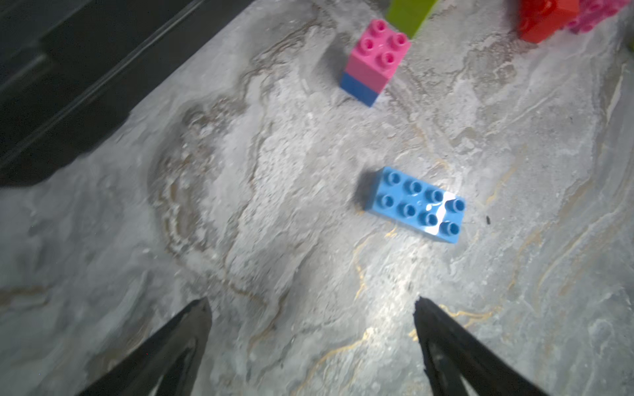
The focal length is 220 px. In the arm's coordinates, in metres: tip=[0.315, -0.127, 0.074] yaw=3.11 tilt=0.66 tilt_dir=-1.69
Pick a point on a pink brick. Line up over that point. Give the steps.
Pink brick: at (379, 51)
Where the gripper would land: (306, 280)
Error right in the picture ~ 0.048 m
Error up in the picture ~ 0.143 m
Picture right, in the arm's axes = (cos(yaw), sin(yaw)) = (cos(3.11), sin(3.11)) = (-1.000, 0.032)
Picture up, in the arm's axes = (-sin(yaw), cos(yaw)) = (-0.032, -1.000)
Move = error right * picture right + error up * picture up = 0.048 * (-1.000, 0.032) + 0.143 * (-0.032, -1.000) = (-0.053, -0.141) m
New position = tip + move = (0.315, -0.127) + (-0.053, -0.141) = (0.262, -0.268) m
Distance to move = sqrt((-0.053)**2 + (-0.141)**2) = 0.151 m
Lined up before the move (within 0.02 m)? 0.151 >= 0.02, so no
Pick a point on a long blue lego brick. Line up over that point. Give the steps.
Long blue lego brick: at (404, 200)
Where the gripper would land: (306, 280)
Error right in the picture ~ 0.066 m
Error up in the picture ~ 0.052 m
Picture right, in the arm's axes = (cos(yaw), sin(yaw)) = (cos(3.11), sin(3.11)) = (-1.000, 0.032)
Picture up, in the arm's axes = (-sin(yaw), cos(yaw)) = (-0.032, -1.000)
Move = error right * picture right + error up * picture up = 0.066 * (-1.000, 0.032) + 0.052 * (-0.032, -1.000) = (-0.068, -0.050) m
New position = tip + move = (0.315, -0.127) + (-0.068, -0.050) = (0.247, -0.177) m
Distance to move = sqrt((-0.068)**2 + (-0.050)**2) = 0.084 m
Lined up before the move (within 0.02 m)? 0.084 >= 0.02, so no
